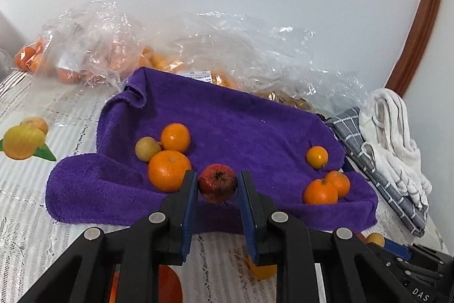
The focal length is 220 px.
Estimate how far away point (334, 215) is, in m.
0.199
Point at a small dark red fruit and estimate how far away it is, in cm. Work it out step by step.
Location: (217, 182)
Edge pixels: (204, 197), (230, 168)
Span in the image = √((230 − 204)² + (197 − 168)²) = 39 px
Real span ≈ 2.3 cm
Depth = focal length × real span ÷ span in the image = 220 × 2.3 ÷ 39 = 13.0 cm
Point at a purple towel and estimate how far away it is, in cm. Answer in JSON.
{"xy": [240, 130], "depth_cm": 30.9}
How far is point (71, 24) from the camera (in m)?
0.239
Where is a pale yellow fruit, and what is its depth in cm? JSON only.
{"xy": [147, 148], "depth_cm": 19.5}
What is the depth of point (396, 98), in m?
0.347
